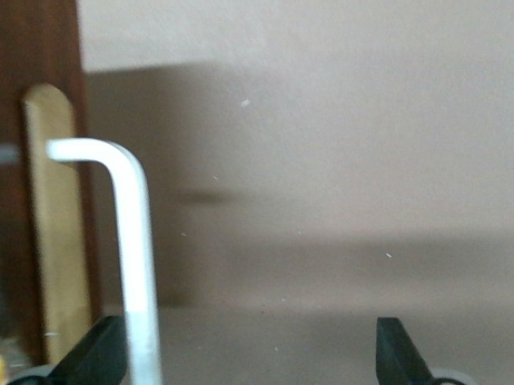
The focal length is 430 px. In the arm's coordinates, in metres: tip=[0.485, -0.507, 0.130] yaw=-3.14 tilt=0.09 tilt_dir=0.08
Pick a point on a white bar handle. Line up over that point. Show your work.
White bar handle: pixel (124, 168)
Spot straight below the gripper: (267, 248)
Error right in the picture ≈ -0.039 m
Error up in the picture ≈ 0.067 m
Picture right, in the arm's axes = (cos(yaw), sin(yaw)) = (cos(-3.14), sin(-3.14)) = (-1.000, -0.002)
Picture up, in the arm's axes = (-sin(yaw), cos(yaw)) = (0.002, -1.000)
Move = error right × picture right + error up × picture up = -0.039 × (-1.000, -0.002) + 0.067 × (0.002, -1.000) = (0.039, -0.067) m
Goal = tip + move = (0.485, -0.507) + (0.039, -0.067) = (0.524, -0.574) m
Distance to move = √(0.039² + (-0.067)²) = 0.078 m
Lined up already (within 0.02 m)? 0.078 ≥ 0.02, so no
